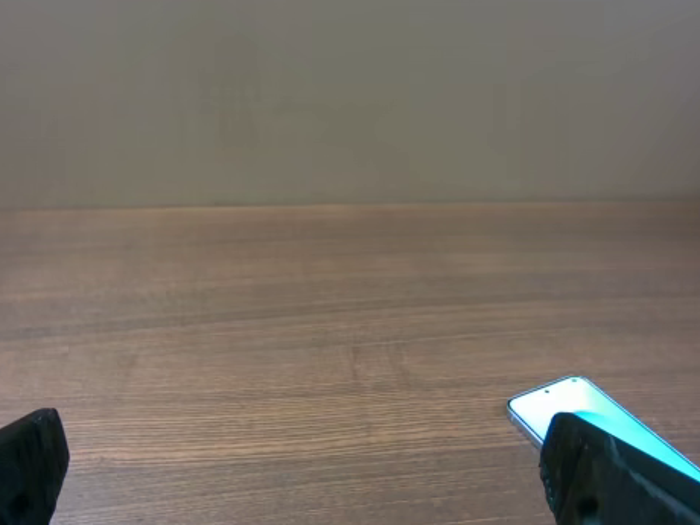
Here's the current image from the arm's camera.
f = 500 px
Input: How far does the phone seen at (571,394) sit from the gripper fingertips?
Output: Close to 0.300 meters.
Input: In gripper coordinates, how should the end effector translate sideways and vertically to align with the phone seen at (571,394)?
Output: Move 0.175 meters right and 0.155 meters down.
